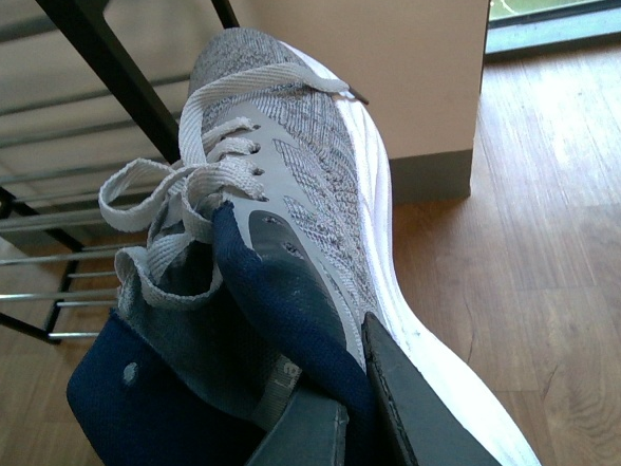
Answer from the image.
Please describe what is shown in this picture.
A grey sneaker with a white sole and a dark blue lining is held up close to the camera by dark gripper fingers, with a metal rack and a wood-patterned floor behind it.
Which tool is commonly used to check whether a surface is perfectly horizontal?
A spirit level.
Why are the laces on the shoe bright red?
The laces are not bright red; they are a pale grey or off-white colour.
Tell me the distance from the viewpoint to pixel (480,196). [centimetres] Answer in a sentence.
The distance between the lens and pixel (480,196) is 69.4 centimeters.
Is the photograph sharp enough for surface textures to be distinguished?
Yes, the image is sharp enough for textures to be distinguished, although it is somewhat grainy.
